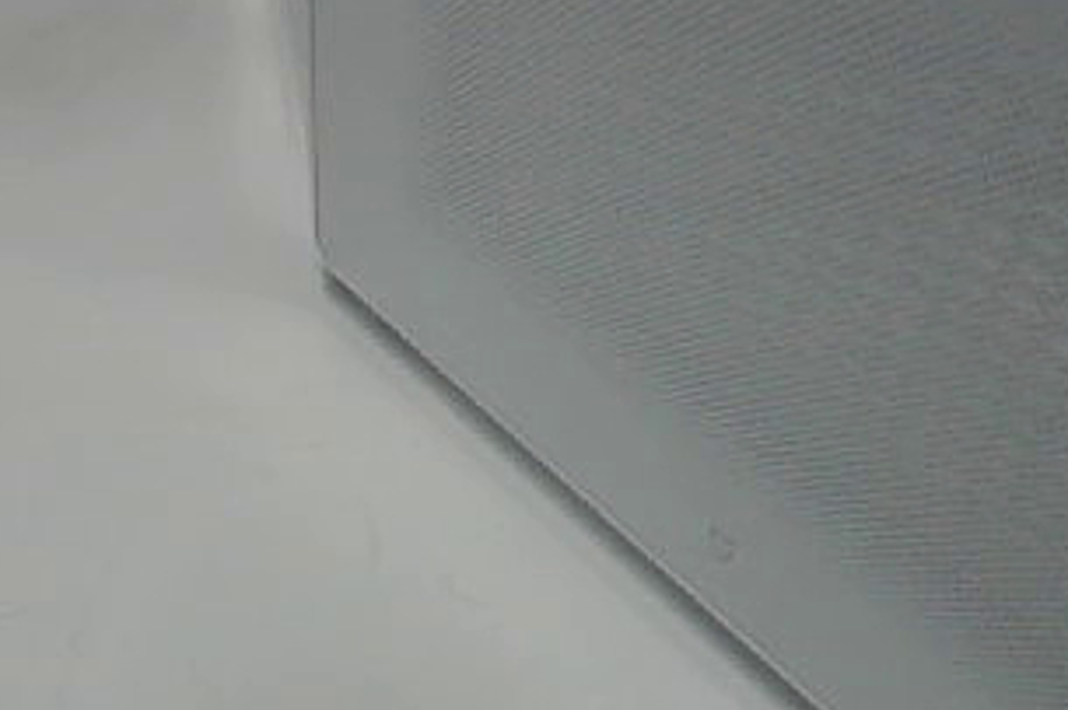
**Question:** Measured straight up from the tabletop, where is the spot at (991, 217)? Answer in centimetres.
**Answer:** It's 15.1 centimetres up.

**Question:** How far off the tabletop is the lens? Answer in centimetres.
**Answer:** The camera is at 33.9 centimetres.

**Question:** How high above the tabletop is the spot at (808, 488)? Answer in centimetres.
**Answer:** Its height is 6.5 centimetres.

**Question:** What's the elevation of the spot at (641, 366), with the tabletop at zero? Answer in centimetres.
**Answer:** Its height is 6.2 centimetres.

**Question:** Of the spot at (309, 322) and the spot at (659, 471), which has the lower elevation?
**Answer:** The spot at (309, 322) is lower.

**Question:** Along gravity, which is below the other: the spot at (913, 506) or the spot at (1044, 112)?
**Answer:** It's the spot at (913, 506).

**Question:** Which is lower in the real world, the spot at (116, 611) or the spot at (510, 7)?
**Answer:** It's the spot at (116, 611).

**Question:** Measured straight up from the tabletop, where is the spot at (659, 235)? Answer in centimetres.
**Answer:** It's 10.1 centimetres up.

